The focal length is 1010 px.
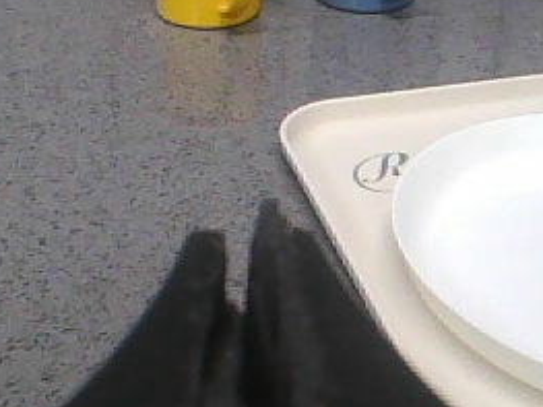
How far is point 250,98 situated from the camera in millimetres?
537

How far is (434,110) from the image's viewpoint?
0.52 m

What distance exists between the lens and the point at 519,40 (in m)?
0.61

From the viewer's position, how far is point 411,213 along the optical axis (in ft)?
1.36

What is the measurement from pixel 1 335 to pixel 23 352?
1.3 centimetres

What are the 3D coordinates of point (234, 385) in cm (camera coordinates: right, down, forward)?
(-0.4, 1.7, 10.0)

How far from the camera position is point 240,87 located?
21.62 inches

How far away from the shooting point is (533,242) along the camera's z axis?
0.42m

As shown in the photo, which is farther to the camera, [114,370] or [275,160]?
[275,160]

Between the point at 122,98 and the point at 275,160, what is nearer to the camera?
the point at 275,160

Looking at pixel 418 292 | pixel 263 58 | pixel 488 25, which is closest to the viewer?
pixel 418 292

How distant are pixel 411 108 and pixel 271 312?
16.54 inches

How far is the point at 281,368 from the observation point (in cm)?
9.3

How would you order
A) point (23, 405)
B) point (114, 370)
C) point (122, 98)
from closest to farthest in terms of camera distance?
1. point (114, 370)
2. point (23, 405)
3. point (122, 98)

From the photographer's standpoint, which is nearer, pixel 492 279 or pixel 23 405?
pixel 23 405

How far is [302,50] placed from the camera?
0.59 m

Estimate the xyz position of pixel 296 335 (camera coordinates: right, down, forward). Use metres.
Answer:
(0.002, 0.012, 0.095)

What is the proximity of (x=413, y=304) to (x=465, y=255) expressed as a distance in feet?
0.12

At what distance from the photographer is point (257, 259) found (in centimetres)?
12.2

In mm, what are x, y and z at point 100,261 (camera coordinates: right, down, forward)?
(-69, 23, 410)

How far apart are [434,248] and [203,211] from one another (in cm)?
10.1

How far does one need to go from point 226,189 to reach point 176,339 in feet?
1.19

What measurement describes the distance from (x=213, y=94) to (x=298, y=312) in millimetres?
448
